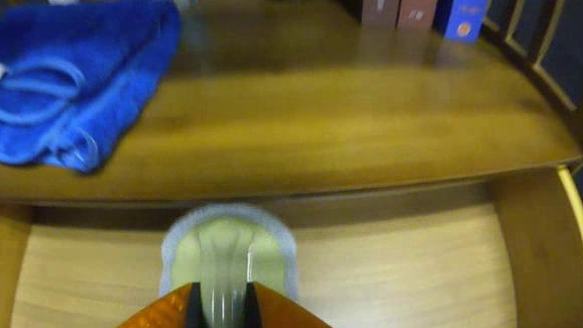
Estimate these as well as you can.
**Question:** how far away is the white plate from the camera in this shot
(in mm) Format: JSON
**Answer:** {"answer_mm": null}

**Question:** Give the pixel coordinates of the countertop. Format: JSON
**Answer:** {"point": [338, 123]}

**Question:** please estimate depth for the spot at pixel <464, 39>
(in mm) Format: JSON
**Answer:** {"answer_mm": 282}

**Question:** How much distance separates the camera from the folded blue towel? (in mm) Format: JSON
**Answer:** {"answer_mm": 167}

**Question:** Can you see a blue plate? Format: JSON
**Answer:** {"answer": false}

